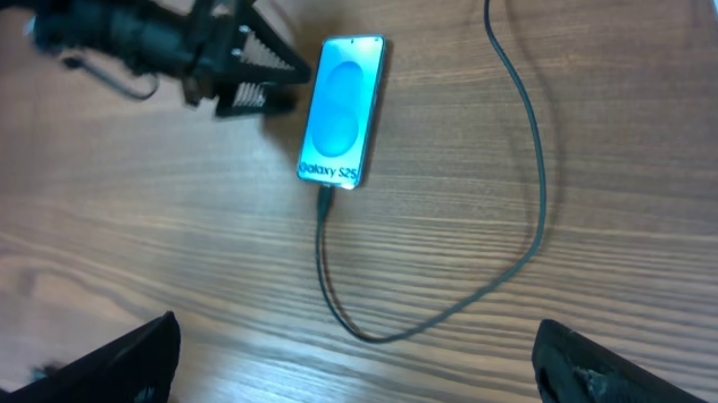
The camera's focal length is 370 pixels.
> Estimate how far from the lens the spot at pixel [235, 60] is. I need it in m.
~0.277 metres
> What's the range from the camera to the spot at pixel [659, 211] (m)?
~0.250 metres
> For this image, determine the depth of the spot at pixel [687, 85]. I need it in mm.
~251 millimetres
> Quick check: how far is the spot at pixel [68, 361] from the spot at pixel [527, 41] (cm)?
~66.0 centimetres
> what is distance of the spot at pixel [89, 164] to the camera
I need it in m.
~0.522 metres
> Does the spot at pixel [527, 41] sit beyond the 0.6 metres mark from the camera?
No
